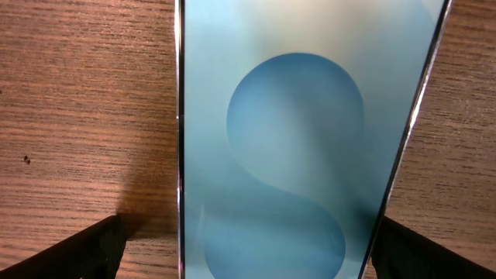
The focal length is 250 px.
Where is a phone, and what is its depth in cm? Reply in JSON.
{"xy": [304, 70], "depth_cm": 7.2}
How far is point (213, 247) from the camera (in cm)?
9.1
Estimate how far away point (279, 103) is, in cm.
7.5
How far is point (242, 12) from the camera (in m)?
0.067
